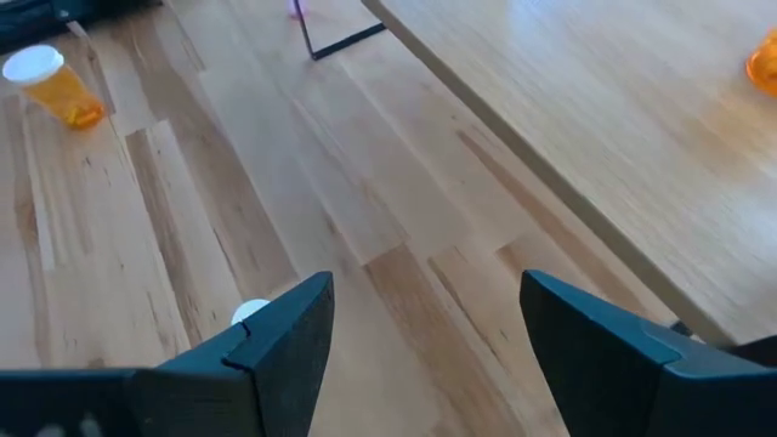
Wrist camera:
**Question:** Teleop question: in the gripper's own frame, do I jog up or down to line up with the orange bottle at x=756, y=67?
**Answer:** up

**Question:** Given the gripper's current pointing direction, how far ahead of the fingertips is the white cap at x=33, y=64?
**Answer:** 27.2 cm

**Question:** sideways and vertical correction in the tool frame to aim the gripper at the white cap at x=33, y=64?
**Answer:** 33.2 cm to the left / 6.3 cm up

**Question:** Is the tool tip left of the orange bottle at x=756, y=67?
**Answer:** yes

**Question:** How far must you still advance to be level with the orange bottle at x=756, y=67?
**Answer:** 8.4 cm

